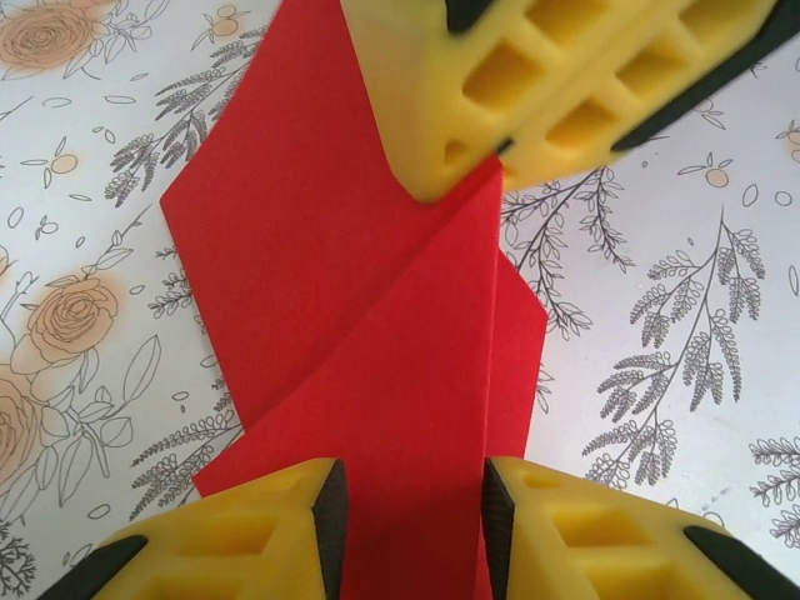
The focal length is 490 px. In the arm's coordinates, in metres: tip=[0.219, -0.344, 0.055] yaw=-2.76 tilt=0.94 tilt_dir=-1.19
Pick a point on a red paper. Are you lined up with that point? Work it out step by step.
Red paper: at (395, 403)
Spot straight below the gripper: (413, 478)
Gap right in the image ≈ -0.003 m
Gap up in the image ≈ 0.013 m
Image right, in the arm's axes = (cos(yaw), sin(yaw)) = (cos(-2.76), sin(-2.76)) = (-0.928, -0.372)
Image up, in the arm's axes = (-sin(yaw), cos(yaw)) = (0.372, -0.928)
Move = gap right × image right + gap up × image up = -0.003 × (-0.928, -0.372) + 0.013 × (0.372, -0.928) = (0.008, -0.011) m
New position = tip + move = (0.219, -0.344) + (0.008, -0.011) = (0.227, -0.355) m
Distance to move = √(0.008² + (-0.011)²) = 0.014 m
Lined up (within 0.02 m)? 0.014 < 0.02, so yes
